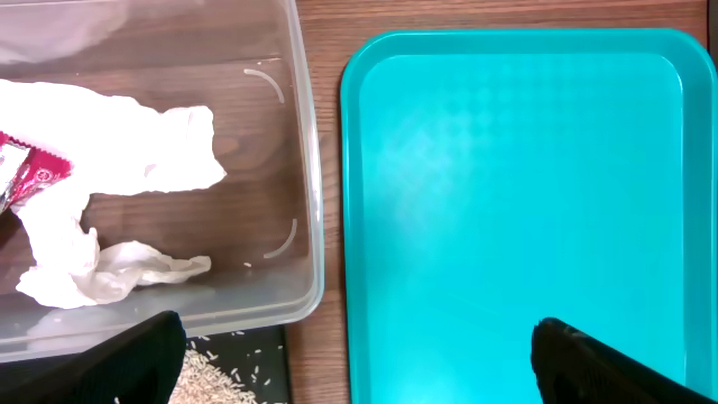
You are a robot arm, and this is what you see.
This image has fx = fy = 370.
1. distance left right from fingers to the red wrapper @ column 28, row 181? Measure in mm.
Left by 210 millimeters
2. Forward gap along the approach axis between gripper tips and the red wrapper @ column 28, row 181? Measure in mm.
~140 millimeters
